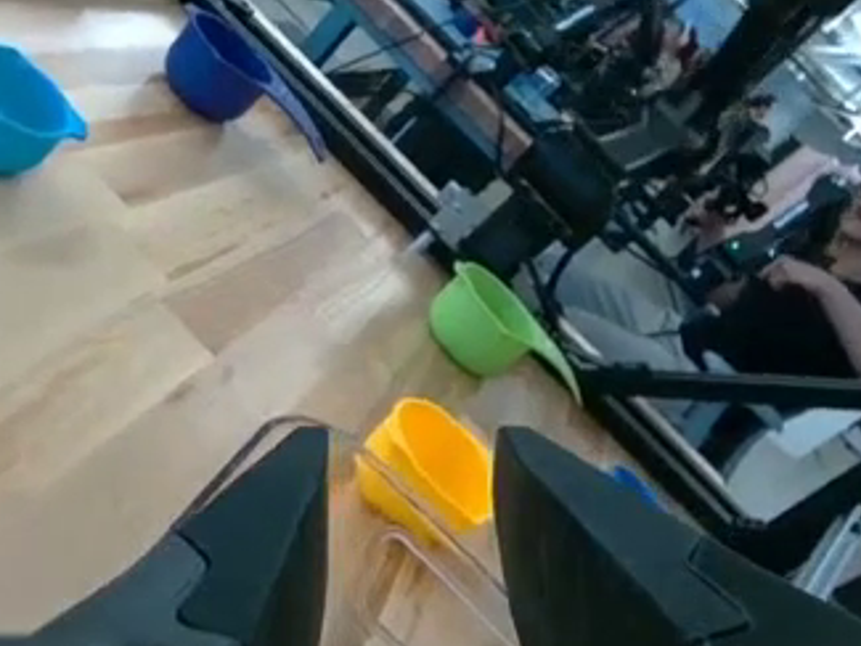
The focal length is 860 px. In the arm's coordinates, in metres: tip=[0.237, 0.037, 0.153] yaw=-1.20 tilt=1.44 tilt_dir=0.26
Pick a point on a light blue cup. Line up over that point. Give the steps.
Light blue cup: pixel (1, 115)
Where the gripper would land: below the image
Error right in the image ~ -0.100 m
Error up in the image ~ 0.276 m
Image right, in the arm's axes = (cos(yaw), sin(yaw)) = (cos(-1.20), sin(-1.20)) = (0.362, -0.932)
Image up, in the arm's axes = (-sin(yaw), cos(yaw)) = (0.932, 0.362)
Move = error right * image right + error up * image up = -0.100 * (0.362, -0.932) + 0.276 * (0.932, 0.362) = (0.221, 0.193) m
New position = tip + move = (0.237, 0.037) + (0.221, 0.193) = (0.458, 0.230) m
Length of the move = sqrt(0.221**2 + 0.193**2) = 0.293 m
Lined up before the move (within 0.02 m)? 0.293 >= 0.02, so no
